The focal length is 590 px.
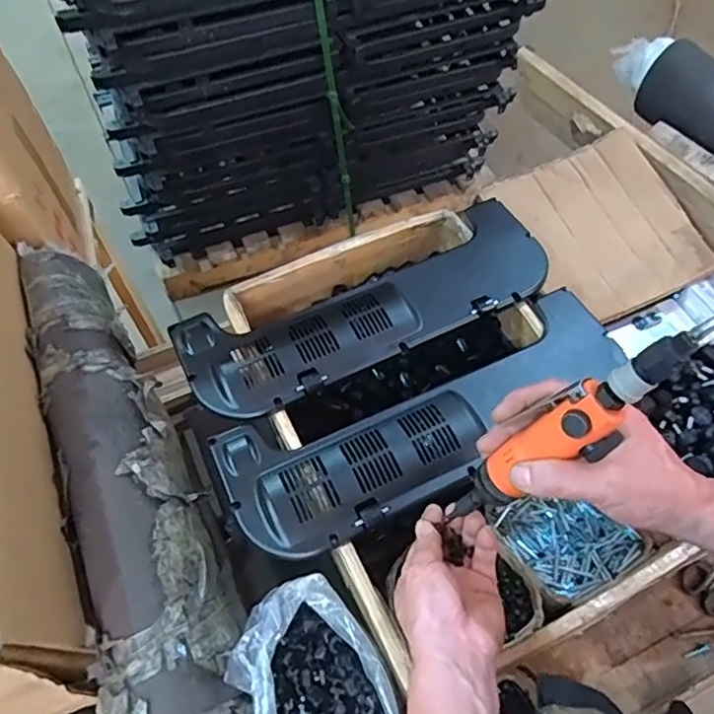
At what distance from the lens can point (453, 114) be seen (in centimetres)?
180.6

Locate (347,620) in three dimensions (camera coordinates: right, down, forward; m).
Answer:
(-0.009, 0.255, 0.574)

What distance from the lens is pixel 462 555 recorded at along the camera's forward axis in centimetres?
55.5

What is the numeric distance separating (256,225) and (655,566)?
146.8 centimetres

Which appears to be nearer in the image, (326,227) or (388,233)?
(388,233)

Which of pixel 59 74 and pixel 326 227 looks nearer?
pixel 326 227

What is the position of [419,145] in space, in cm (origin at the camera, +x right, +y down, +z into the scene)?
(19.6, -66.2, 186.0)

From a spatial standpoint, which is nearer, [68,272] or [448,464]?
[448,464]

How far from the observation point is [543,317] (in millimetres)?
733

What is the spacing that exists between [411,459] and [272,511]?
0.500 ft

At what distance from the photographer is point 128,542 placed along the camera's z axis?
1.941 ft

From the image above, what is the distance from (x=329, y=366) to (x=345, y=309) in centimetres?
8.0

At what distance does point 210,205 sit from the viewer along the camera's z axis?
1.769 meters

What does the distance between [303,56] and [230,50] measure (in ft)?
0.512

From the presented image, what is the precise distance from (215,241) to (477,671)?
1.536 m

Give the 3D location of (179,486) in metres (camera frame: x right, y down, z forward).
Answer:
(-0.192, 0.141, 0.646)

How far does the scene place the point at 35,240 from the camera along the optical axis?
798 mm

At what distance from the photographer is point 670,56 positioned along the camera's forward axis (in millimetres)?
1037

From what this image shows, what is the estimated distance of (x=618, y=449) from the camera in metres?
0.425

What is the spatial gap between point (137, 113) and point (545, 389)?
3.866 feet

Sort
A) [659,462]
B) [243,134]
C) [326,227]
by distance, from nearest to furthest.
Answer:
[659,462], [243,134], [326,227]

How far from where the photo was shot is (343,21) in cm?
127.8

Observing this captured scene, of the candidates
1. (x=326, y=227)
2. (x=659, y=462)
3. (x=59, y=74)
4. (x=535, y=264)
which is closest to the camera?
(x=659, y=462)
